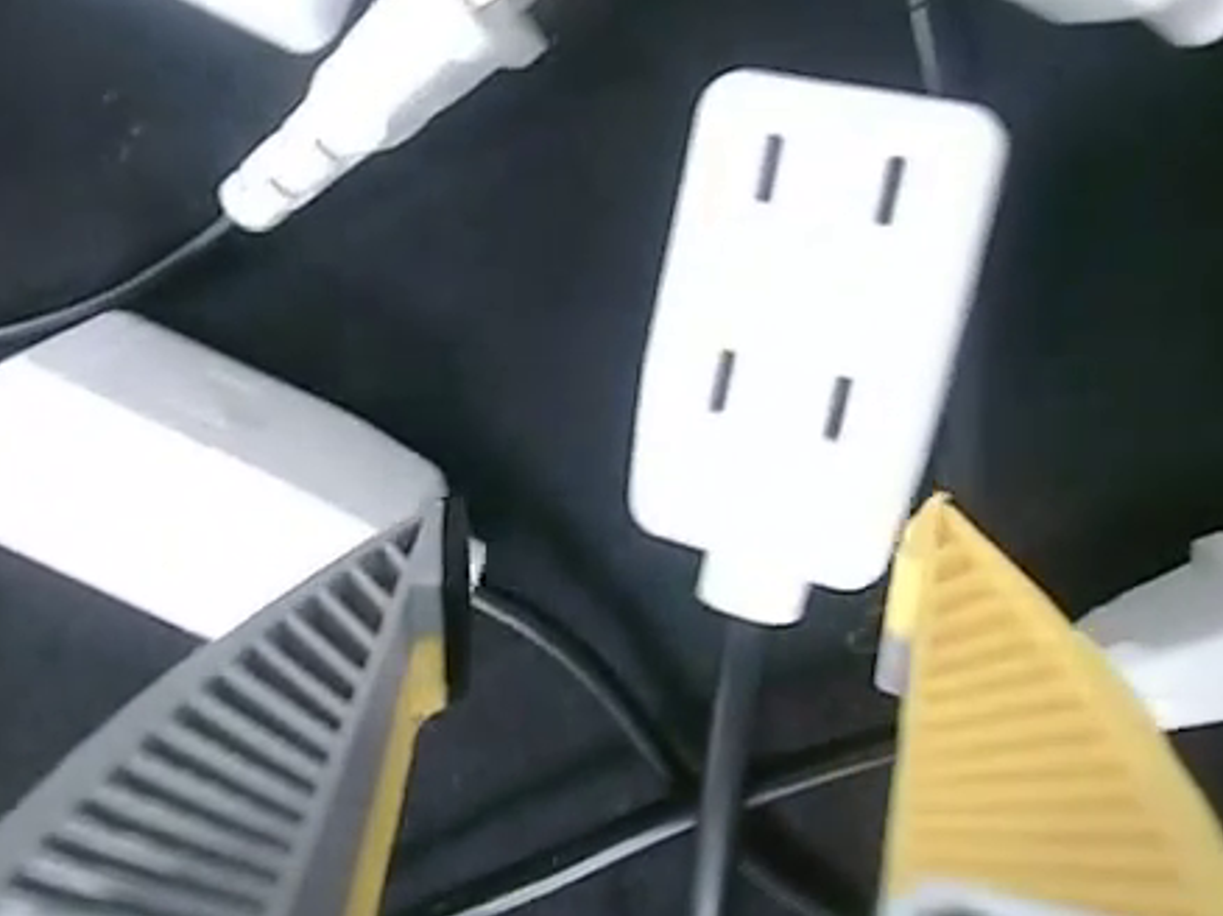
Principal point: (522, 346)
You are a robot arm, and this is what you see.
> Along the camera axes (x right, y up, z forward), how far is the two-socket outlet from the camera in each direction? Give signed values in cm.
[3.0, 0.1, 12.6]
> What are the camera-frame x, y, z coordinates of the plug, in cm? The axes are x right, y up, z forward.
[-1.1, 3.2, 13.2]
